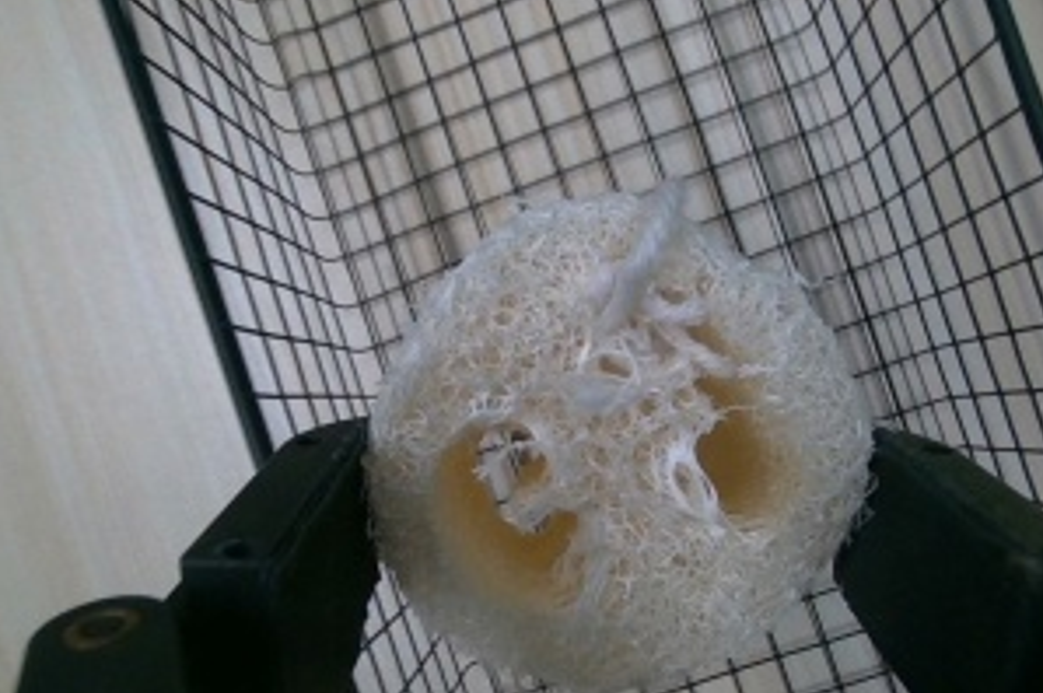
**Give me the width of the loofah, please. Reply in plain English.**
I'd put it at 4.8 cm.

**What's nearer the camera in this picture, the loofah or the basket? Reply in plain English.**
The loofah is closer.

